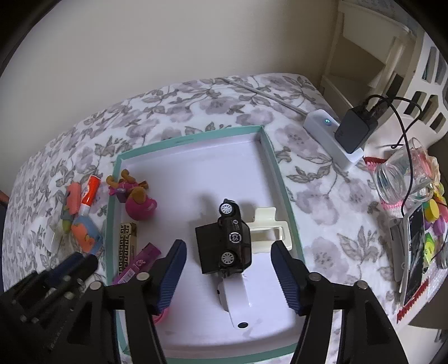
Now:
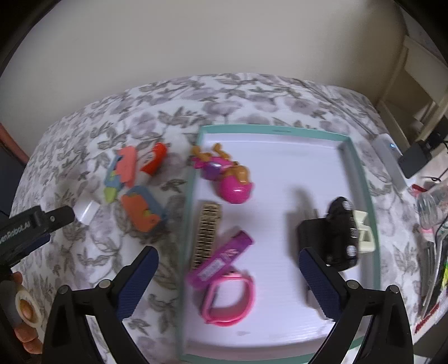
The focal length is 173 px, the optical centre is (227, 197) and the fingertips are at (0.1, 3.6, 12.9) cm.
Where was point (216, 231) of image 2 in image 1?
[129, 246]
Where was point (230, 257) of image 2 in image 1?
[139, 267]
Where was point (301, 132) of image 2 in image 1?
[205, 135]
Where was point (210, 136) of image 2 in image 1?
[125, 162]
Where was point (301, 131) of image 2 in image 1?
[206, 134]
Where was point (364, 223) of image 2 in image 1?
[276, 219]
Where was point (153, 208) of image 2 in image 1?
[91, 232]
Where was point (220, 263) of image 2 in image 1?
[133, 272]
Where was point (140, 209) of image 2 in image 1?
[83, 235]
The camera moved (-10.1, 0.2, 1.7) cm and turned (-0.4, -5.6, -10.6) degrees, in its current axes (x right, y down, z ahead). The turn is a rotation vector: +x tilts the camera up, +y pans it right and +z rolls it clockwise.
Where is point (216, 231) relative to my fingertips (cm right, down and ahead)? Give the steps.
In image 1: (129, 246)
Lens distortion: too large to triangulate
Estimated depth ≈ 18.1 cm
Right of the camera = (x − centre x) × depth / focal length = (216 − 227) × 18.1 / 173 = -1.2 cm
Down from the camera = (y − centre y) × depth / focal length = (231 − 197) × 18.1 / 173 = 3.6 cm
From the fingertips = (right, down, depth) − fingertips = (-1.2, 3.6, 18.1) − (0.1, 3.6, 12.9) = (-1.3, 0.0, 5.2) cm
Is that point where the fingertips would close? no
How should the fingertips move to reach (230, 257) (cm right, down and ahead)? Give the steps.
In image 1: (139, 267)
Lens distortion: too large to triangulate
Estimated depth ≈ 16.6 cm
Right of the camera ≈ 0.4 cm
Down from the camera ≈ 6.1 cm
From the fingertips = (right, down, depth) − fingertips = (0.4, 6.1, 16.6) − (0.1, 3.6, 12.9) = (0.3, 2.5, 3.7) cm
Is that point where the fingertips would close? no
